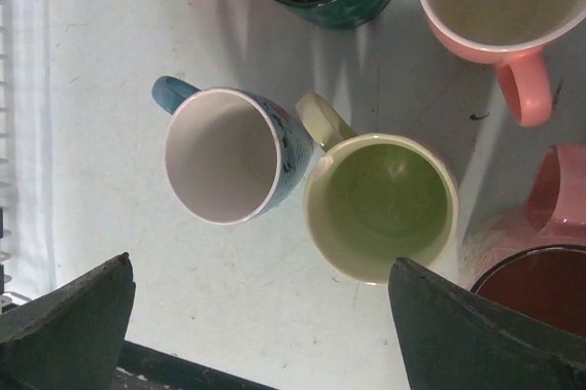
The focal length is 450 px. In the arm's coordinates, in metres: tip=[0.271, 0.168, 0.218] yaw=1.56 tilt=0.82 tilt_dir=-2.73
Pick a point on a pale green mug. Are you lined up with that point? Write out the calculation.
Pale green mug: at (381, 192)
Going straight down, the gripper lands at: (372, 195)
Offset right in the image ≈ 0.007 m
Offset up in the image ≈ 0.002 m
Image right, in the arm's axes = (cos(yaw), sin(yaw)) = (cos(1.56), sin(1.56)) = (0.011, 1.000)
Image up, in the arm's axes = (-sin(yaw), cos(yaw)) = (-1.000, 0.011)
Move = offset right × image right + offset up × image up = 0.007 × (0.011, 1.000) + 0.002 × (-1.000, 0.011) = (-0.002, 0.007) m
New position = tip + move = (0.271, 0.168) + (-0.002, 0.007) = (0.269, 0.175) m
Length of the move = √((-0.002)² + 0.007²) = 0.007 m
Lined up (within 0.02 m)? 0.007 < 0.02, so yes
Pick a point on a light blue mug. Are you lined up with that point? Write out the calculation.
Light blue mug: at (238, 145)
Going straight down, the gripper lands at: (372, 195)
Offset right in the image ≈ -0.099 m
Offset up in the image ≈ 0.037 m
Image right, in the arm's axes = (cos(yaw), sin(yaw)) = (cos(1.56), sin(1.56)) = (0.011, 1.000)
Image up, in the arm's axes = (-sin(yaw), cos(yaw)) = (-1.000, 0.011)
Move = offset right × image right + offset up × image up = -0.099 × (0.011, 1.000) + 0.037 × (-1.000, 0.011) = (-0.038, -0.099) m
New position = tip + move = (0.271, 0.168) + (-0.038, -0.099) = (0.233, 0.069) m
Length of the move = √((-0.038)² + (-0.099)²) = 0.106 m
Lined up (within 0.02 m)? 0.106 ≥ 0.02, so no
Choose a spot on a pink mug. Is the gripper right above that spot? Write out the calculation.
Pink mug: at (503, 9)
Going straight down, the gripper lands at: (372, 195)
Offset right in the image ≈ 0.079 m
Offset up in the image ≈ 0.124 m
Image right, in the arm's axes = (cos(yaw), sin(yaw)) = (cos(1.56), sin(1.56)) = (0.011, 1.000)
Image up, in the arm's axes = (-sin(yaw), cos(yaw)) = (-1.000, 0.011)
Move = offset right × image right + offset up × image up = 0.079 × (0.011, 1.000) + 0.124 × (-1.000, 0.011) = (-0.123, 0.080) m
New position = tip + move = (0.271, 0.168) + (-0.123, 0.080) = (0.148, 0.248) m
Length of the move = √((-0.123)² + 0.080²) = 0.147 m
Lined up (within 0.02 m)? 0.147 ≥ 0.02, so no
